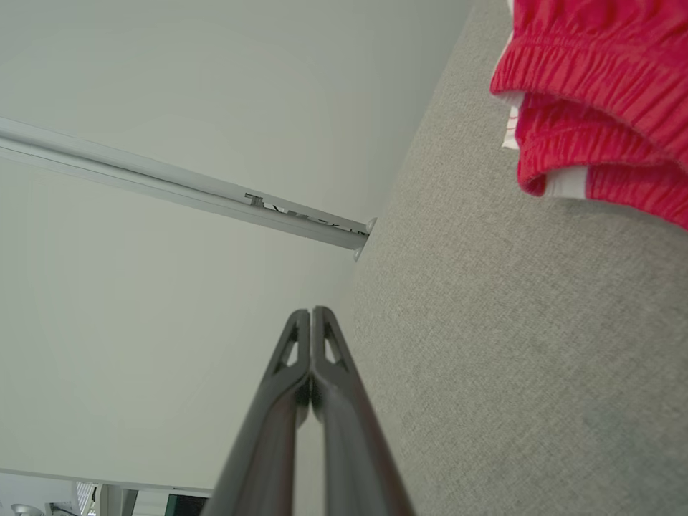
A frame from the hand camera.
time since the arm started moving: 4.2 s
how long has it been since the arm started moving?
it's been 4.2 s since the arm started moving.

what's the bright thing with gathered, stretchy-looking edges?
it looks like a piece of red clothing with elasticated edges.

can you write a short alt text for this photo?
a tilted wrist-camera view of a gripper over a grey surface, with red fabric at the upper right and pale panels on the left.

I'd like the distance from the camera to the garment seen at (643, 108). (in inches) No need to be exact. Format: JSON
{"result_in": 4}

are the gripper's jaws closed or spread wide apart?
the jaws are closed, with their tips together.

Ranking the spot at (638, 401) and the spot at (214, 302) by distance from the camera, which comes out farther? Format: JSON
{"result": "spot at (214, 302)"}

